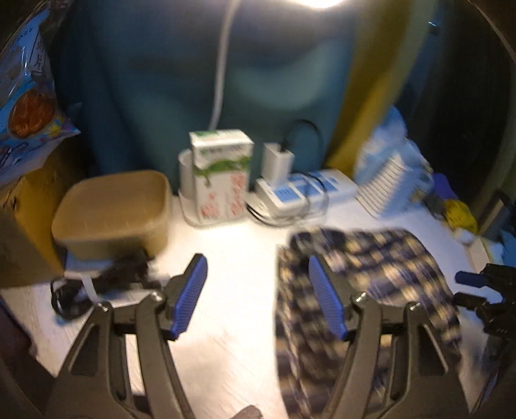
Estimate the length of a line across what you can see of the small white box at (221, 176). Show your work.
Actual size ≈ 6.5 cm
Edge pixels: (194, 178), (249, 174)
Apparent size = √((249 − 194)² + (178 − 174)²) = 55 px
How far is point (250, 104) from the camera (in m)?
0.22
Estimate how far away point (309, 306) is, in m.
0.17
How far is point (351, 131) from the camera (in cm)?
29.6
